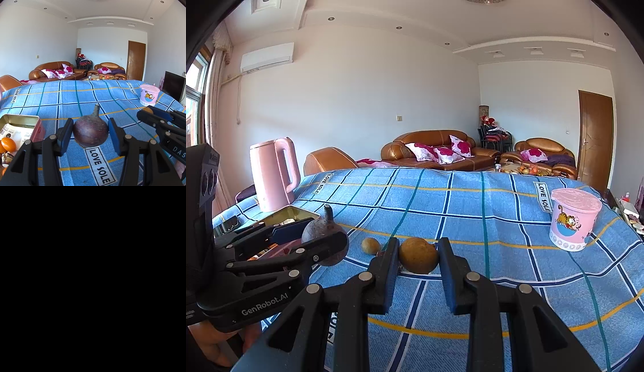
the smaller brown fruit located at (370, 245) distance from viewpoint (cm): 24.7
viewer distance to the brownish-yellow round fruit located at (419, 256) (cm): 10.4
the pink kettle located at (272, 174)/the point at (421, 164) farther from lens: point at (421, 164)
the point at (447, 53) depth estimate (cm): 285.1
